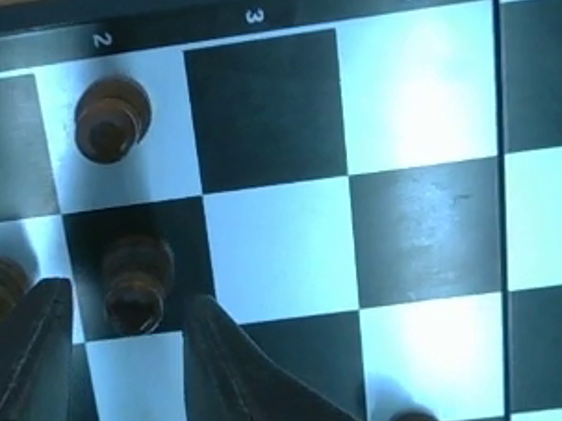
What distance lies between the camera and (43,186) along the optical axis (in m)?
0.170

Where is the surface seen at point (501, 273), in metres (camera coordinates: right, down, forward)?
(0.047, 0.014, 0.189)

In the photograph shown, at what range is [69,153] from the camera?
0.169 metres

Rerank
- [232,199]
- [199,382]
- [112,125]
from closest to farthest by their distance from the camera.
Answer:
[199,382] < [112,125] < [232,199]

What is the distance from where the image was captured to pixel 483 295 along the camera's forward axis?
0.191 meters

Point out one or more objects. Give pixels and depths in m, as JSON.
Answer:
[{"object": "dark pawn", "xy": [134, 275], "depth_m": 0.167}]

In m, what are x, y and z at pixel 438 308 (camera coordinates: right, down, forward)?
(0.034, 0.022, 0.190)

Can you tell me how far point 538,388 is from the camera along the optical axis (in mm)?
199

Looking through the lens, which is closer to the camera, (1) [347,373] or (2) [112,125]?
(2) [112,125]

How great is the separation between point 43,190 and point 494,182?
9.7cm

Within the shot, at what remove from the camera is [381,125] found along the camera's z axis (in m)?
0.176

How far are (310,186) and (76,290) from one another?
5.7 cm

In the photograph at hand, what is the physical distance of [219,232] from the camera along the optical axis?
178mm

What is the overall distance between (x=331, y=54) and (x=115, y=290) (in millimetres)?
66

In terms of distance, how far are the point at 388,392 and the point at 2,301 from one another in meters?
0.092

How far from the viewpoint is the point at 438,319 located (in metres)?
0.191

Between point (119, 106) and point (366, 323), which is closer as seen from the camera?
point (119, 106)

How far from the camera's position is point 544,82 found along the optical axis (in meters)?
0.178
